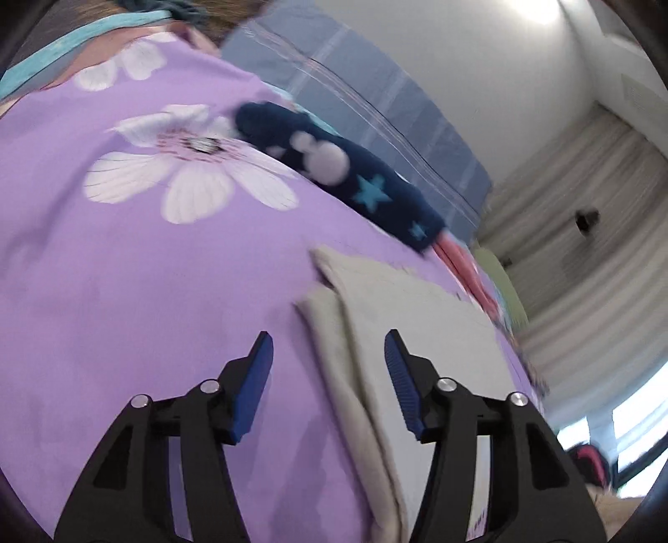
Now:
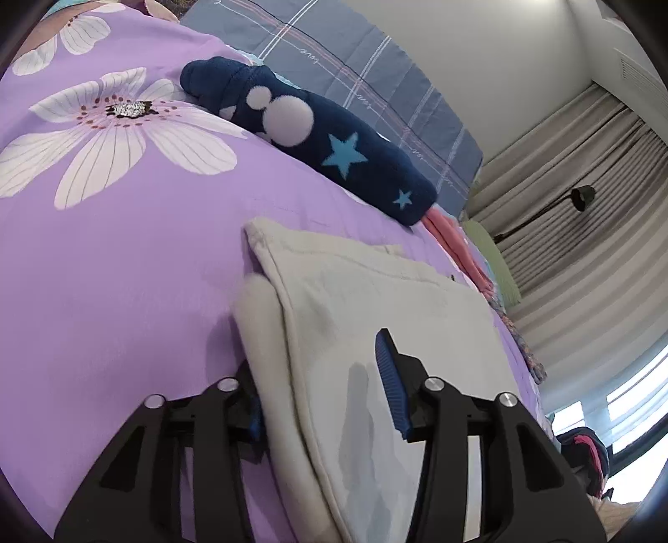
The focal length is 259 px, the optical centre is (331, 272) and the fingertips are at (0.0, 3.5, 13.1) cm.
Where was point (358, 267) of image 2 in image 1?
[390, 285]
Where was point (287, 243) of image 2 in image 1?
[341, 262]
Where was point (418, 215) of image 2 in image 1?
[429, 243]
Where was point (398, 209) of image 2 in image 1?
[414, 239]
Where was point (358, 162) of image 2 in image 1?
[383, 201]
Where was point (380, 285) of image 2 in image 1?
[404, 299]
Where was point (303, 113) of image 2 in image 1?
[341, 159]
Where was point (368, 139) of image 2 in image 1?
[390, 181]
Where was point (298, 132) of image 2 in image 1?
[336, 174]
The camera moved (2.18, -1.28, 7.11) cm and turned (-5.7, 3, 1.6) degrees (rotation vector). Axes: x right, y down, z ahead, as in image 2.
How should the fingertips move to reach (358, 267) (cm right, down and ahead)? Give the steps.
In image 1: (390, 285)
Lens distortion: too large to triangulate
Estimated depth ≈ 17.0 cm
Right of the camera = (x − centre x) × depth ÷ focal length = (358 − 331) × 17.0 ÷ 259 = 1.8 cm
Down from the camera = (y − centre y) × depth ÷ focal length = (267 − 272) × 17.0 ÷ 259 = -0.3 cm
From the fingertips = (right, down, depth) − fingertips = (1.8, -0.3, 17.0) − (0.0, 3.5, 13.1) = (1.8, -3.8, 3.9) cm
If I closed now, would that point be between the fingertips? no
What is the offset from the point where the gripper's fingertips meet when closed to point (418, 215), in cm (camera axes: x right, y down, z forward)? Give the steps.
In image 1: (429, 243)
Lens distortion: small
Corrected for the turn = (429, 243) rotated by (5.7, -3, -1.6) degrees = (414, 215)
Parallax in x = 414 − 418 = -4 px, too small to triangulate
Estimated depth ≈ 33.7 cm
Right of the camera ≈ 12.1 cm
Down from the camera ≈ -7.8 cm
From the fingertips = (right, down, depth) − fingertips = (12.1, -7.8, 33.7) − (0.0, 3.5, 13.1) = (12.1, -11.3, 20.6) cm
If I closed now, would that point be between the fingertips? no
